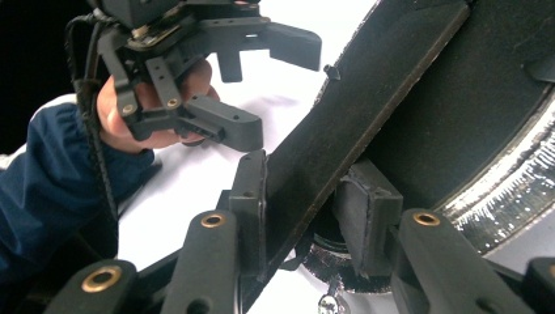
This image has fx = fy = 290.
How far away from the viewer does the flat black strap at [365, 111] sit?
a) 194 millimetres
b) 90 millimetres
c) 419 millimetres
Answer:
b
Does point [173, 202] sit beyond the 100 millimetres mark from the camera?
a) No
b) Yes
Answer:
b
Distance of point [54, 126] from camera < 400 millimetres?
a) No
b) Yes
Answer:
b
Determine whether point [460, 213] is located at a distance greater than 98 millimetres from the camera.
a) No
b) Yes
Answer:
a
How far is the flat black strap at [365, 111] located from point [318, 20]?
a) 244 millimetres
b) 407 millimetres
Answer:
a
